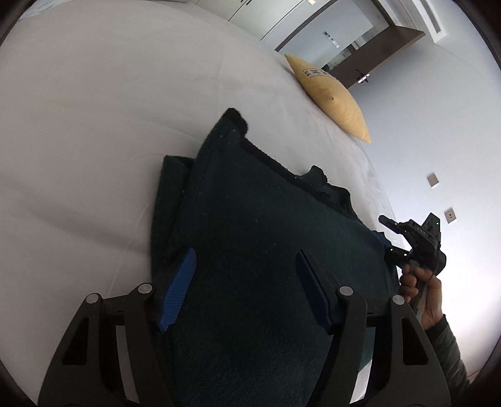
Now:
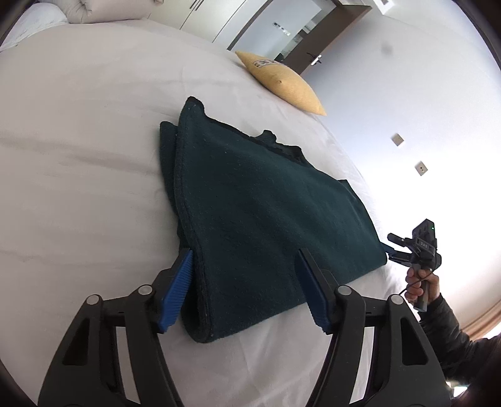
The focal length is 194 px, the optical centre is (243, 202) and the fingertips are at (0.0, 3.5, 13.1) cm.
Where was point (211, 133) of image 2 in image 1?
[241, 173]
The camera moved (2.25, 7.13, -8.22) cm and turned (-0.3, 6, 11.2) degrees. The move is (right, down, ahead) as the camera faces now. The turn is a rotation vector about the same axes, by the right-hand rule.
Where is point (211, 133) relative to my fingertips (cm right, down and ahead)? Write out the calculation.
Same point in image 1: (241, 173)
Lens distortion: too large to triangulate
Estimated depth ~ 25.2 cm
Right of the camera ~ -4.5 cm
Down from the camera ~ -9.4 cm
From the fingertips = (right, down, depth) - fingertips = (-4.5, -9.4, 25.2) - (0.0, 3.5, 13.1) = (-4.5, -12.9, 12.1) cm
Would the fingertips close on that exact spot? no
